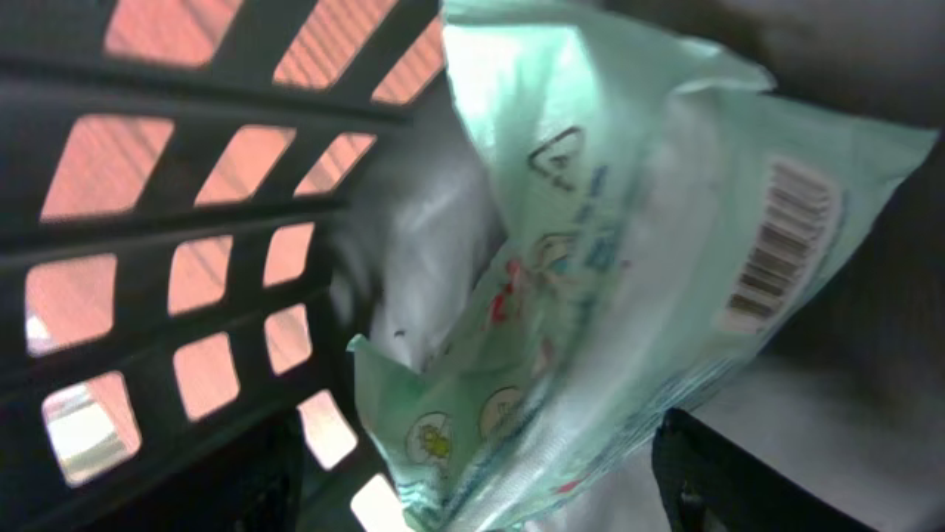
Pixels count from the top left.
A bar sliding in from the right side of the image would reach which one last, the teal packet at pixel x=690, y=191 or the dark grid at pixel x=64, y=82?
The dark grid.
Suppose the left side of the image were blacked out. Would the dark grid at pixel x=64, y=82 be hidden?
Yes.
